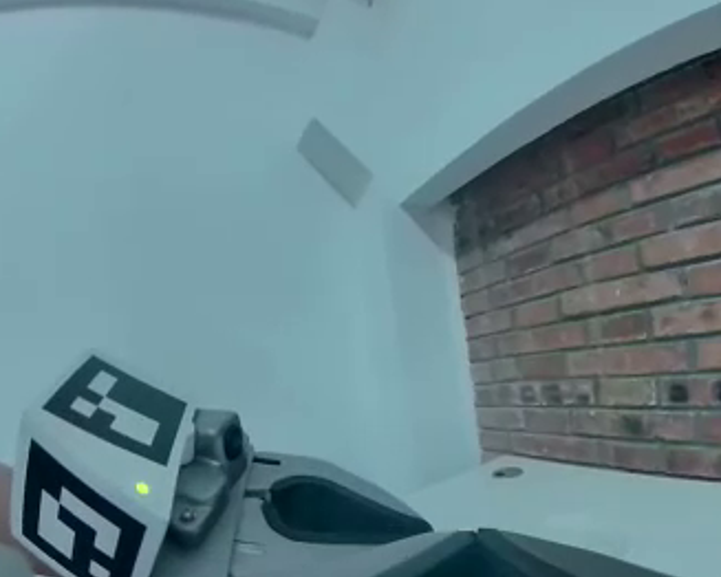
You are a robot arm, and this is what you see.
Question: Where along the depth axis is the surface at 181,311, counting from the camera?
Answer: 0.78 metres

Question: Is the separation between the surface at 607,360 and the camera under 0.2 metres? Return a boolean.
Answer: false

Question: Order the surface at 239,164 and the surface at 490,456 by distance to the camera: which is closest?
Answer: the surface at 490,456

